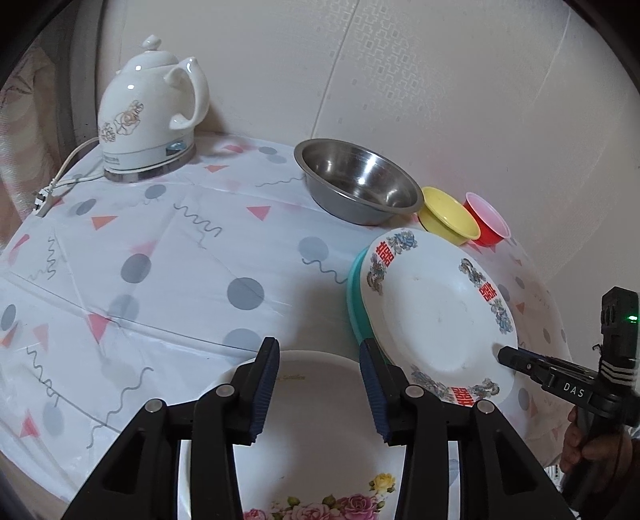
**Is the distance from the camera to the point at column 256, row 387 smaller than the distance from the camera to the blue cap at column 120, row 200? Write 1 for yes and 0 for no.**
Not in the image.

**Camera distance of the white floral plate at column 315, row 447?**
13.4 centimeters.

